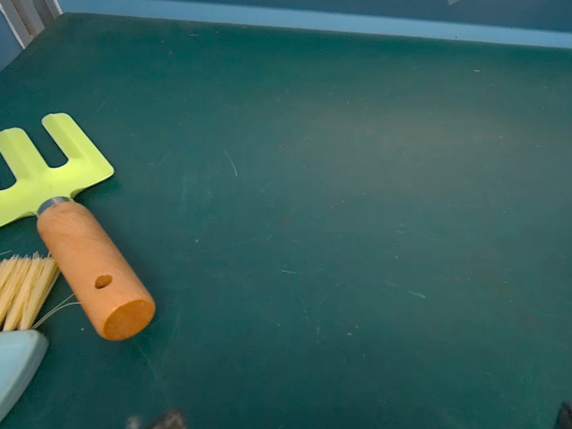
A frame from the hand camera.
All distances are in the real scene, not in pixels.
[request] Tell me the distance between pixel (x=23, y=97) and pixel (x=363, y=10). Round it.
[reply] I'd say 29 cm.
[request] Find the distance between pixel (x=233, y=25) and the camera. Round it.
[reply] Around 38 cm.
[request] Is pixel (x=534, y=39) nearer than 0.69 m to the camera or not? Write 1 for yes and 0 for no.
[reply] 1
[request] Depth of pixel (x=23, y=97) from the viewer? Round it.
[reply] That's 32 cm.
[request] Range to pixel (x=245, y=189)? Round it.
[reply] 24 cm from the camera.
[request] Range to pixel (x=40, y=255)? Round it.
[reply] Pixel (x=40, y=255) sits about 22 cm away.
